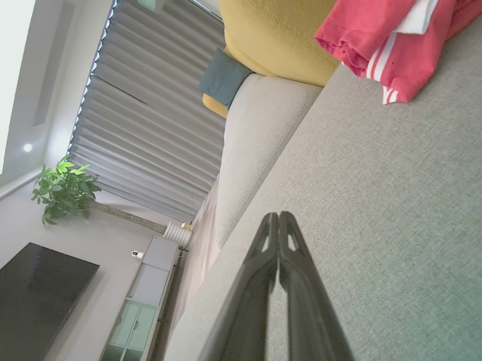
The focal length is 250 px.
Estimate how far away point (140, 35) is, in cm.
302.3
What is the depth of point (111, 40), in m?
2.984
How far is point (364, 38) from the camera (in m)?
0.198
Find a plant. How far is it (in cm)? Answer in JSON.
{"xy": [63, 190], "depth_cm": 282.2}
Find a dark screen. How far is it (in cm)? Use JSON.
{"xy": [14, 301], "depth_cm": 191.7}
